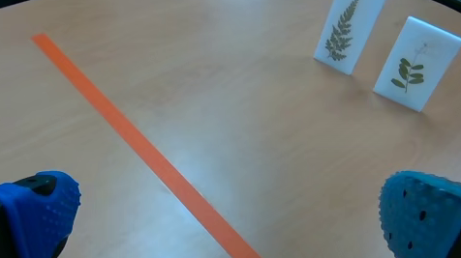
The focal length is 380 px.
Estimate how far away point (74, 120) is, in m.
0.412
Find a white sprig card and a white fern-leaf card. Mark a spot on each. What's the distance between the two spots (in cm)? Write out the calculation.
White sprig card: at (417, 63), depth ≈ 42.7 cm
White fern-leaf card: at (351, 22), depth ≈ 45.5 cm
Offset across the image ≈ 8.6 cm
Depth offset = 45.5 - 42.7 = 2.8 cm
Total distance = sqrt(offset across the image^2 + depth offset^2) = sqrt(8.6^2 + 2.8^2) = 9.0 cm
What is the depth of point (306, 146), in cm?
40.9
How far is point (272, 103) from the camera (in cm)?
44.8
